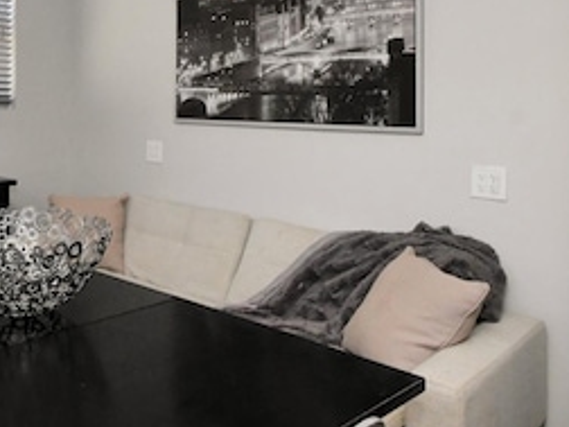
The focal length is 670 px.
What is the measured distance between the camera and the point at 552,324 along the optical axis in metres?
2.71

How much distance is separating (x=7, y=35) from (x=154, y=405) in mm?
3235

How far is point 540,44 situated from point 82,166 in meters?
2.83

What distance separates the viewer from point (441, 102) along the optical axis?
9.24ft

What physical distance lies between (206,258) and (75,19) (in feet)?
6.42

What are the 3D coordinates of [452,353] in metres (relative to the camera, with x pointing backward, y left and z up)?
(-2.30, -0.50, -0.42)

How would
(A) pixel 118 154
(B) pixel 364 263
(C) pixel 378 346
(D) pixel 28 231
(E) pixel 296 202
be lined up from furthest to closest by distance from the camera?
(A) pixel 118 154 → (E) pixel 296 202 → (B) pixel 364 263 → (C) pixel 378 346 → (D) pixel 28 231

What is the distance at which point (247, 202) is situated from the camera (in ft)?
11.5

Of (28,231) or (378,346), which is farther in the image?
(378,346)

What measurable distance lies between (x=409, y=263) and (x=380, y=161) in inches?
24.5

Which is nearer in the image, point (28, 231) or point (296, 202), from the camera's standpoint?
point (28, 231)

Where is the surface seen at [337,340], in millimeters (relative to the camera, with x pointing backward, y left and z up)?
(-2552, -169, -438)

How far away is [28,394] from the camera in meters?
1.35

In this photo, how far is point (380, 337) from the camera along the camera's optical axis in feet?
7.69

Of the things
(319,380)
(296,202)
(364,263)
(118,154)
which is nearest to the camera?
(319,380)

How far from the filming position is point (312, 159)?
10.5ft

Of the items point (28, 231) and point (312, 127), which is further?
point (312, 127)

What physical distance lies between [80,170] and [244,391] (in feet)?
10.4

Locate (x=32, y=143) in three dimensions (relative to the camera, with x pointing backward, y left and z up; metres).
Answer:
(-4.06, 1.60, 0.44)

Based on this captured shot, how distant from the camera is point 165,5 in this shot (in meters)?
3.67

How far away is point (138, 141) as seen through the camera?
3940 mm

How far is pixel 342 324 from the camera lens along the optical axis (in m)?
2.59

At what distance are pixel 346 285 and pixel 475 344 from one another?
526 millimetres
